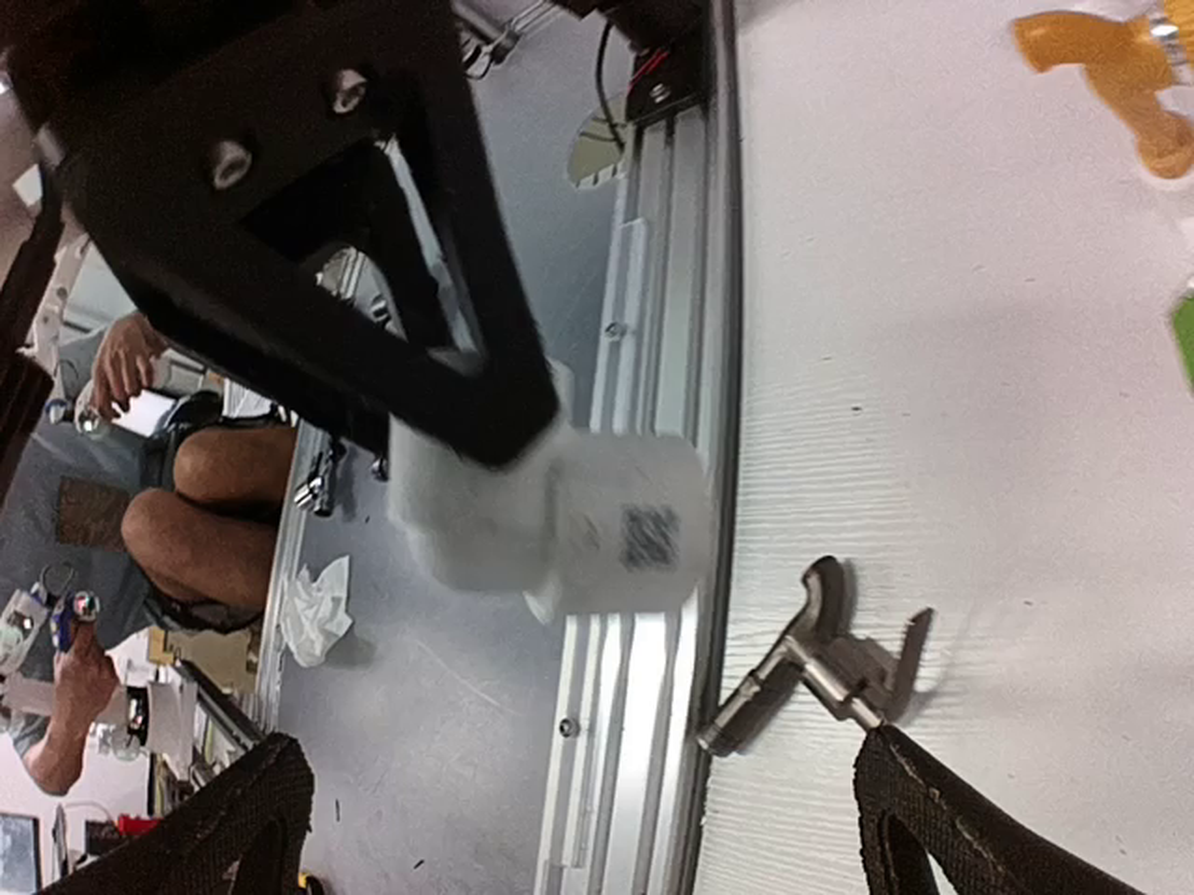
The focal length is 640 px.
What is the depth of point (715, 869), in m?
0.270
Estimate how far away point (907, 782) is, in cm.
7.5
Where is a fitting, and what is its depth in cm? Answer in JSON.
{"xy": [560, 523], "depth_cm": 10.8}
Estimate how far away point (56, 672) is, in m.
0.685
